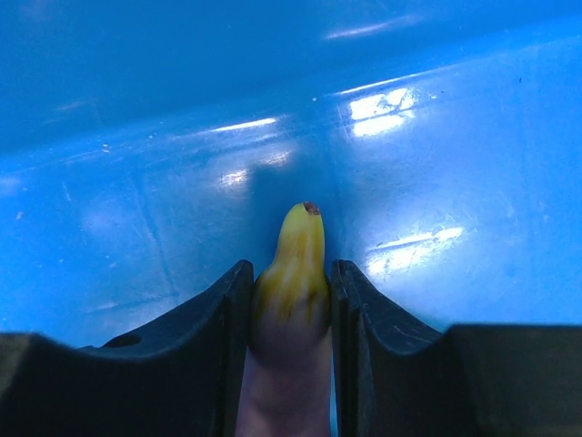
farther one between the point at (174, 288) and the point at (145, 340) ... point at (174, 288)
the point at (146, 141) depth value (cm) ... 15.3
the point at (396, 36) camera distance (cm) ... 13.9
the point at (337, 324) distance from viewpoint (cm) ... 12.0
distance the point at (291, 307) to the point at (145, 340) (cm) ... 6.0
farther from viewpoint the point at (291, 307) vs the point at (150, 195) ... point at (150, 195)
